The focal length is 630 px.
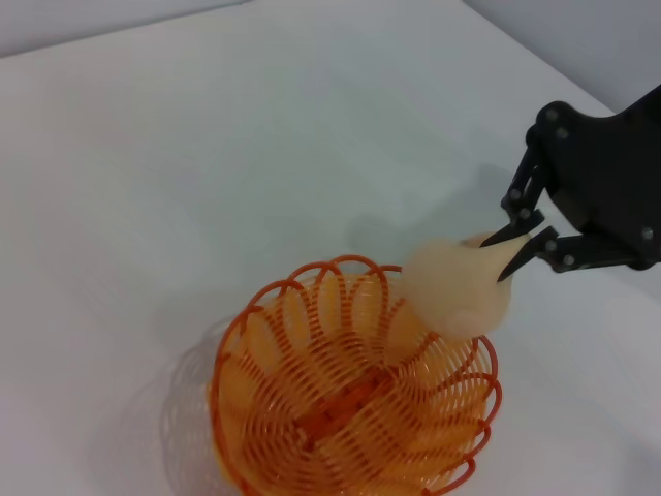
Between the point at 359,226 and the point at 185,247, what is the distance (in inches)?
5.34

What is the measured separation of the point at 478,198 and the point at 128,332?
32.8 centimetres

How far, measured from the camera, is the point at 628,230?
263mm

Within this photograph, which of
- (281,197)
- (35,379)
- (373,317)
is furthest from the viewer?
(281,197)

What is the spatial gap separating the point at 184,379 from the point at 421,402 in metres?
0.133

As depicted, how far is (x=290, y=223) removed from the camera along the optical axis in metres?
0.436

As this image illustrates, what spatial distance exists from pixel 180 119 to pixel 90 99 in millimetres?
61

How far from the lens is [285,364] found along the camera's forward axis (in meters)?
0.343

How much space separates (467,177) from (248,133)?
202mm

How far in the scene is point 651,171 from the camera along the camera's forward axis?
26.3cm

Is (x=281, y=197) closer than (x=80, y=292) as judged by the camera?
No

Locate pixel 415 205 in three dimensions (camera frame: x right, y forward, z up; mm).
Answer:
(74, 504, 37)

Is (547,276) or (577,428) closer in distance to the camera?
(577,428)

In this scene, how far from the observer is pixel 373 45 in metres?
0.651

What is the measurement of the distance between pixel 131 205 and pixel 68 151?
0.177ft

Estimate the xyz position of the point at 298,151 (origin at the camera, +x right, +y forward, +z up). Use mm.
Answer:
(-19, 491, 78)

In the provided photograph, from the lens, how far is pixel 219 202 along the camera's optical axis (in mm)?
422

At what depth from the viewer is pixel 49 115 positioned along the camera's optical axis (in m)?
0.411

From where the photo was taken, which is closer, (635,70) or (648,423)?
(648,423)

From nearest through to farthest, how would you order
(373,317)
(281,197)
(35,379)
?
(35,379), (373,317), (281,197)

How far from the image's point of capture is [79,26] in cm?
46.8

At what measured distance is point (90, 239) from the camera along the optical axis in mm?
362

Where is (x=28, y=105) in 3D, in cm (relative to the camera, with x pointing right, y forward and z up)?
(-19.0, 40.9, 9.3)
